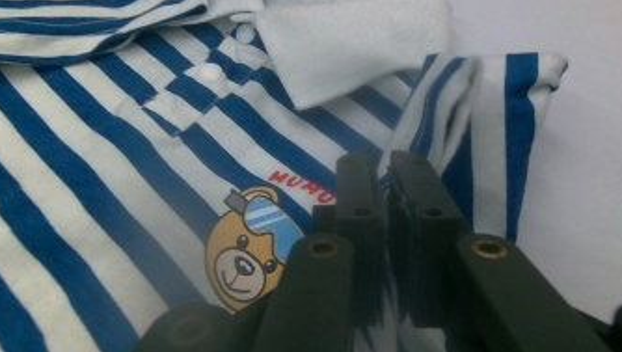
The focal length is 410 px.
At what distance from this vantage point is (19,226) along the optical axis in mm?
136

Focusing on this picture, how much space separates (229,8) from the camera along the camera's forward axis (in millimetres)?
168

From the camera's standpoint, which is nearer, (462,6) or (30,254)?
(30,254)

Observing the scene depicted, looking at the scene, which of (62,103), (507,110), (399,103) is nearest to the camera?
(507,110)

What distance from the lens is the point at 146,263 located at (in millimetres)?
128

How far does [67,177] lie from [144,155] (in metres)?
0.026

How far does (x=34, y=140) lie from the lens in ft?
0.511

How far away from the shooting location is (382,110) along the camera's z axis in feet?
0.492

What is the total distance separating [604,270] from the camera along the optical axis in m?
0.118

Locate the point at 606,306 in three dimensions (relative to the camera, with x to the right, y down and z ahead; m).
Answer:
(0.087, 0.038, 0.113)

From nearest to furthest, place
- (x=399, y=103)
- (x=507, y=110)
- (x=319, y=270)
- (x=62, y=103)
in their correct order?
(x=319, y=270) → (x=507, y=110) → (x=399, y=103) → (x=62, y=103)

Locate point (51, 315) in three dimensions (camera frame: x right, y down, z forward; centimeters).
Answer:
(-7.4, 4.0, 12.3)

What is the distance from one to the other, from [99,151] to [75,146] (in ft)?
0.037

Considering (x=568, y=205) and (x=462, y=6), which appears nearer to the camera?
(x=568, y=205)

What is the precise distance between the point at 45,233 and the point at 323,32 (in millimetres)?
112

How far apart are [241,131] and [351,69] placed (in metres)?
0.046

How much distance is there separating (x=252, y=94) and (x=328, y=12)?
0.139 feet

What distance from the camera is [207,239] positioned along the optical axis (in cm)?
12.9

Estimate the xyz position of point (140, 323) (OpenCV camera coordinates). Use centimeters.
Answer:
(-4.8, 4.1, 12.0)

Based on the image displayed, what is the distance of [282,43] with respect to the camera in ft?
0.483

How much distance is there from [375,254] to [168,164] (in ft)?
0.308

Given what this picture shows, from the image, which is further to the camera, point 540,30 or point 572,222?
point 540,30

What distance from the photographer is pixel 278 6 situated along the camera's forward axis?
6.70 inches
